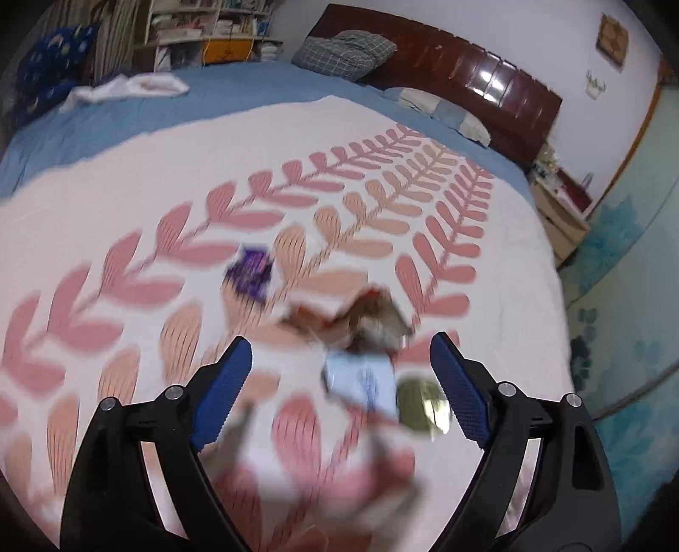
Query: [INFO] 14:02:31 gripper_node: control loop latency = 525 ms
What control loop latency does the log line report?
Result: 525 ms
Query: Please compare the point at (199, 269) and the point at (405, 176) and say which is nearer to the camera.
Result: The point at (199, 269).
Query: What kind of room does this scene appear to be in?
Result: A bedroom
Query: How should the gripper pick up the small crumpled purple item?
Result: Pinch it gently from both sides
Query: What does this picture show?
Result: A two-fingered gripper is held over a bed with a leaf-patterned cover, where a few small crumpled items lie in front of a dark wooden headboard.
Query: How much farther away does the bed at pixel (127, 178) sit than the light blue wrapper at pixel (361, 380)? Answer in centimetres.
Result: 8.1 centimetres.
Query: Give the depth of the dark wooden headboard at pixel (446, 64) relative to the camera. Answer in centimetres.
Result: 116.0 centimetres.
